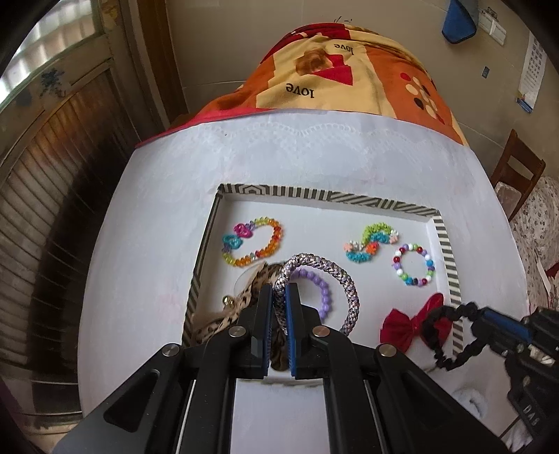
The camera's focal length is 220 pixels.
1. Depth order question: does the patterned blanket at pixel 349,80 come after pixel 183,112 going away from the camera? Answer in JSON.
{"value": false}
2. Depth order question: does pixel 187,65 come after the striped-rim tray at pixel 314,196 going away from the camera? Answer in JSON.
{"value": true}
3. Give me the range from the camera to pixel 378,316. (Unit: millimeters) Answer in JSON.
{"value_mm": 226}
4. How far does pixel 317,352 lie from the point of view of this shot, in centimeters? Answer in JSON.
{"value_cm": 7.2}
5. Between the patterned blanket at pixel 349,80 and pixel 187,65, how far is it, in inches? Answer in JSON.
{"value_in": 19.3}
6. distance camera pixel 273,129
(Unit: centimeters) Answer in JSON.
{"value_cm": 31.0}
